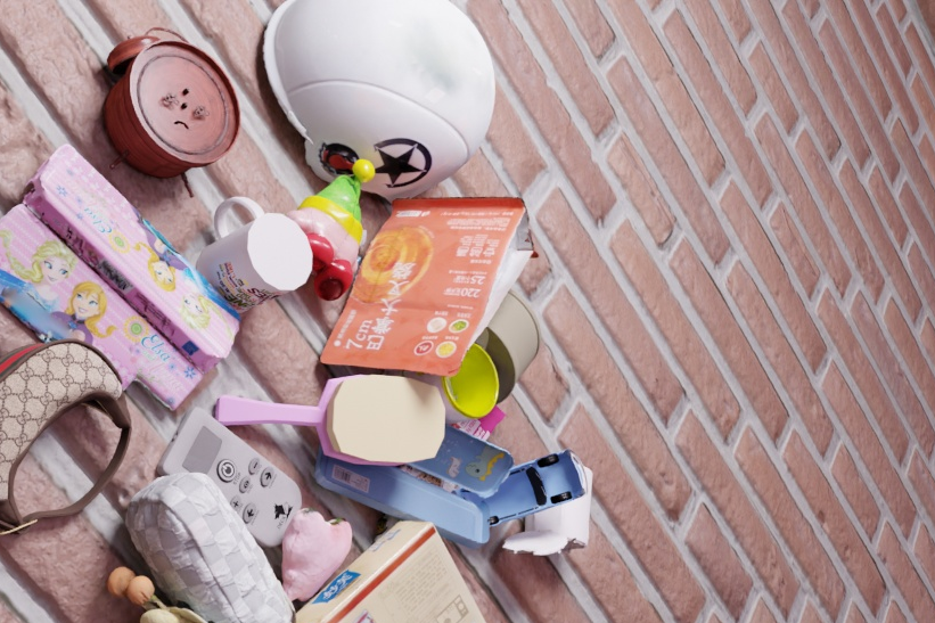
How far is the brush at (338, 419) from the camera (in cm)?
102.2
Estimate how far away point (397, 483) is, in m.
1.07
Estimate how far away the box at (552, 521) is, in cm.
121.3
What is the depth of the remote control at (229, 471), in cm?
99.5
